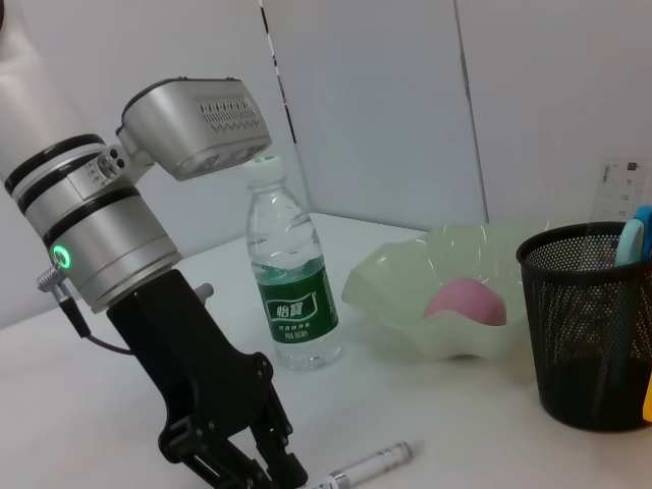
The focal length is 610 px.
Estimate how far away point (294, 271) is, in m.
0.487
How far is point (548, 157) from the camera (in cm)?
59.6
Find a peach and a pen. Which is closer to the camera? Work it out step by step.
Peach: pixel (464, 302), depth ≈ 46.8 cm
Pen: pixel (372, 468), depth ≈ 37.8 cm
Comparison: 37.8 < 46.8
Closer: pen
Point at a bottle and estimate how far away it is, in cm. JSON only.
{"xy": [290, 295], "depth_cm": 49.1}
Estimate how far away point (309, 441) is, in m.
0.421
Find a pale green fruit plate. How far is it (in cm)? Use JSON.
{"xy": [397, 295], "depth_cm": 57.2}
